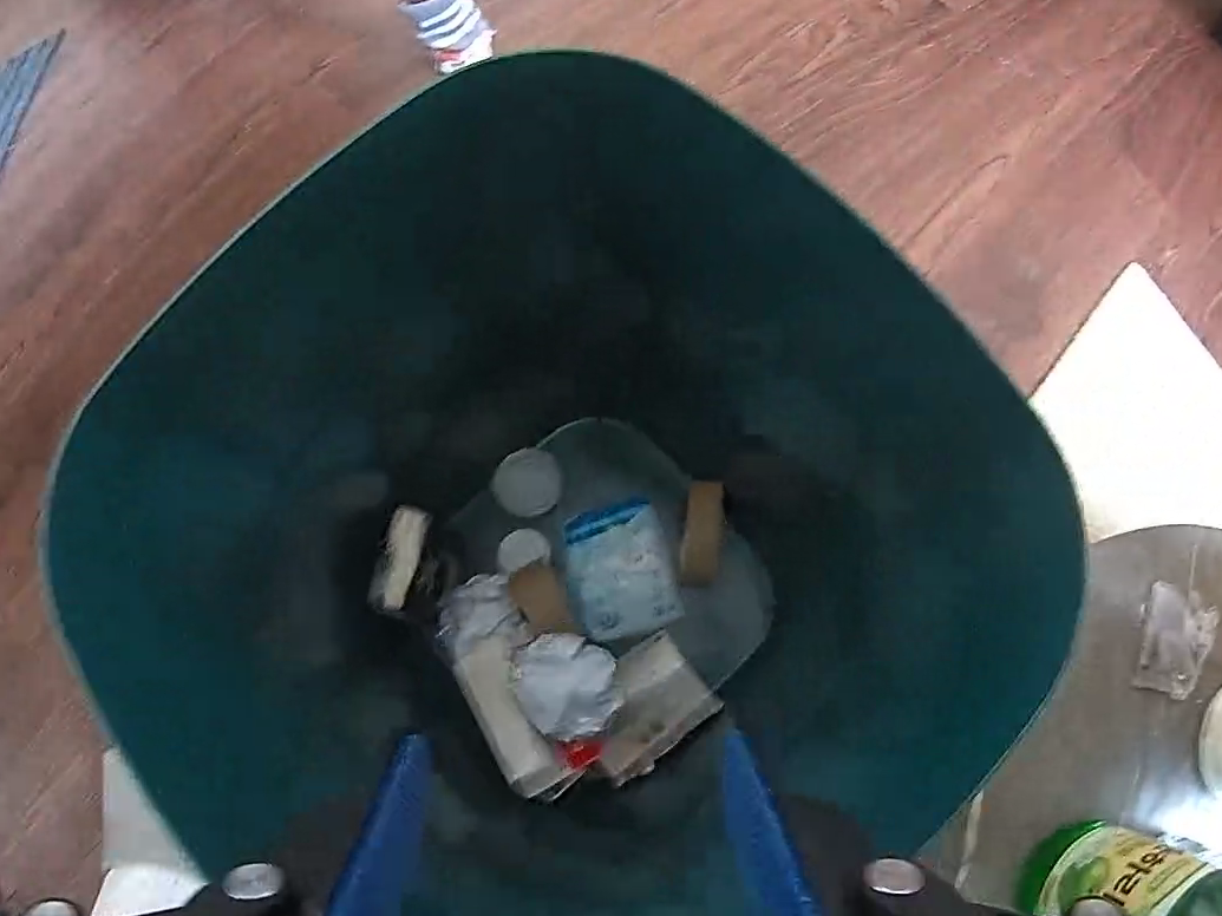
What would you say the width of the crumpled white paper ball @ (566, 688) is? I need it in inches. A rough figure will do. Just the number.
2

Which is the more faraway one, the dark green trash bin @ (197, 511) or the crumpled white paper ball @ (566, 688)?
crumpled white paper ball

